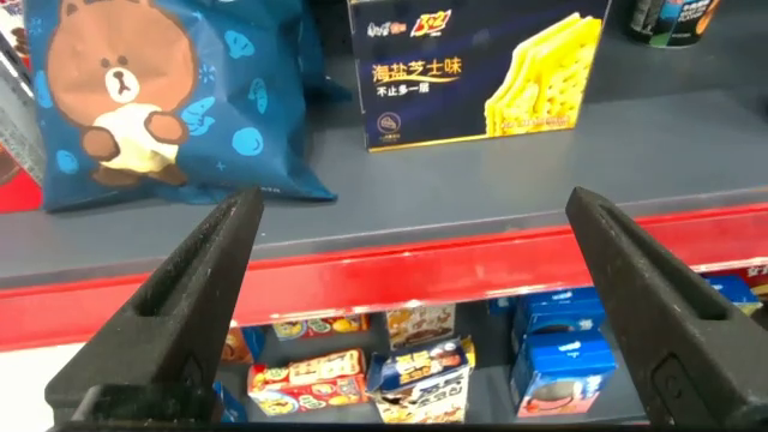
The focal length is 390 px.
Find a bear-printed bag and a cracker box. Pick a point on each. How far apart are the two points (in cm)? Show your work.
Bear-printed bag: pixel (174, 78), depth ≈ 22.5 cm
Cracker box: pixel (473, 66), depth ≈ 26.6 cm
Offset across the image ≈ 18.2 cm
Depth offset = 26.6 - 22.5 = 4.1 cm
Straight-line distance = √(offset across the image² + depth offset²) = √(18.2² + 4.1²) = 18.7 cm
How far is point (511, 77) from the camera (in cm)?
27.5
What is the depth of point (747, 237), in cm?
24.6
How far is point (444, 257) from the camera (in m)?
0.244
